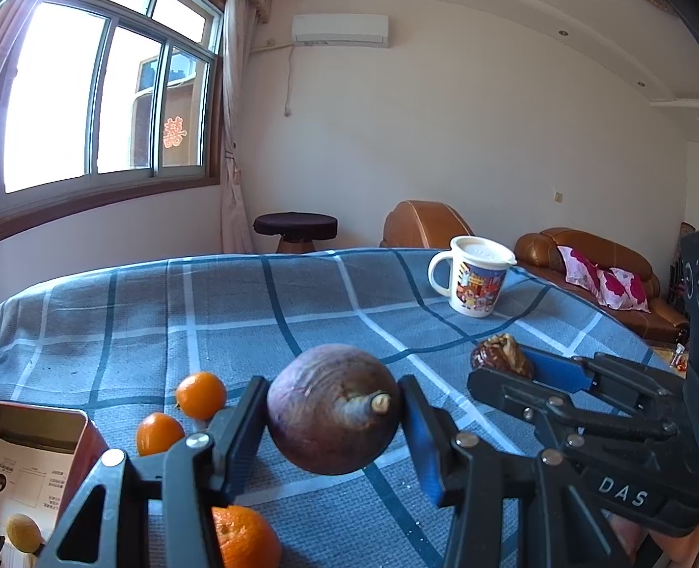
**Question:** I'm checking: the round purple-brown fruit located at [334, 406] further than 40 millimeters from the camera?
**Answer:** Yes

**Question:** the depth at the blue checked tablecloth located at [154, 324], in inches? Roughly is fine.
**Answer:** 11 inches

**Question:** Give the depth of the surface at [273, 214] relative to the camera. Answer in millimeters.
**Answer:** 2232 millimeters

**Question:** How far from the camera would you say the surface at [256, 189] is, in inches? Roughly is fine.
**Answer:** 94 inches

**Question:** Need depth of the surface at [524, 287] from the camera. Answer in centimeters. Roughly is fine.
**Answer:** 44 centimeters

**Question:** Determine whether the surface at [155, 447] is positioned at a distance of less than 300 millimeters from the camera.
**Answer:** Yes

